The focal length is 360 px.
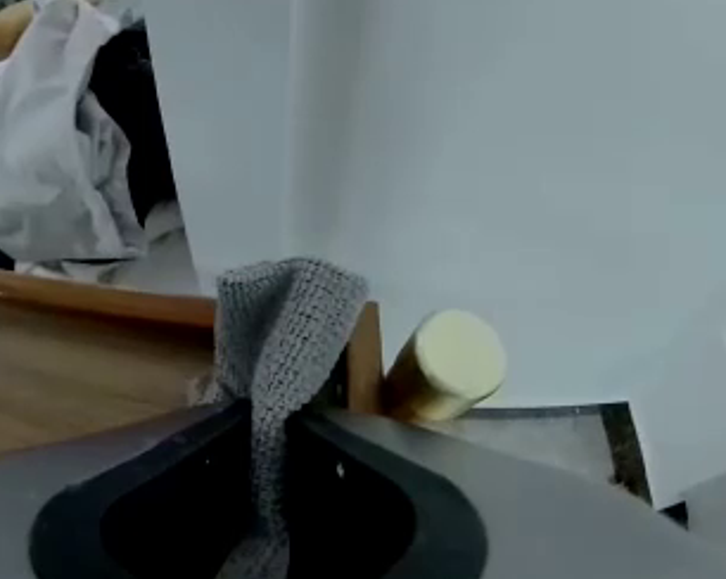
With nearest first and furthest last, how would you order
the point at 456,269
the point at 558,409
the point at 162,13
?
the point at 162,13 → the point at 456,269 → the point at 558,409

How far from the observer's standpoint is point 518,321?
46.8 centimetres

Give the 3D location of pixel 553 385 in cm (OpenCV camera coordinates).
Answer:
(35.9, 18.3, 67.2)

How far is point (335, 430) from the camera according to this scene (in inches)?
3.49

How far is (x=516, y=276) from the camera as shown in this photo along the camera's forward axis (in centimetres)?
38.8

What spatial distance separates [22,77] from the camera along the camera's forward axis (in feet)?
0.625

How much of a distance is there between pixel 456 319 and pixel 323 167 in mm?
201

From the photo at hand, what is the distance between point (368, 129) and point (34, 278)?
21.9 cm

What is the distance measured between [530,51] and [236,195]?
0.238 meters

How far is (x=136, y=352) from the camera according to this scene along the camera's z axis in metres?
0.110

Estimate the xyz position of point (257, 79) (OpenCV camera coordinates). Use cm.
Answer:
(-6.2, -13.3, 19.5)

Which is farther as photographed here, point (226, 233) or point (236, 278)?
point (226, 233)

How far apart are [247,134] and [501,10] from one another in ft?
0.601

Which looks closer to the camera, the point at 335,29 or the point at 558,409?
the point at 335,29

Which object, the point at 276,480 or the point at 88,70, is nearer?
the point at 276,480

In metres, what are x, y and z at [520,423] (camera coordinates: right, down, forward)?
(0.341, 0.287, 0.770)

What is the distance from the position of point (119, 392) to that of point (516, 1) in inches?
10.78

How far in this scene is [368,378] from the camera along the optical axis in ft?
0.406

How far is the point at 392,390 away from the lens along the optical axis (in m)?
0.113

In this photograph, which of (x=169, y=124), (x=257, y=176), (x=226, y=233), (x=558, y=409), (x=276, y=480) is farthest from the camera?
(x=558, y=409)

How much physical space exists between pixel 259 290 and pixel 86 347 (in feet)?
0.238

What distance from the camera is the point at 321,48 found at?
186 millimetres

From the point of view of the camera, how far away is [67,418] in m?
0.094
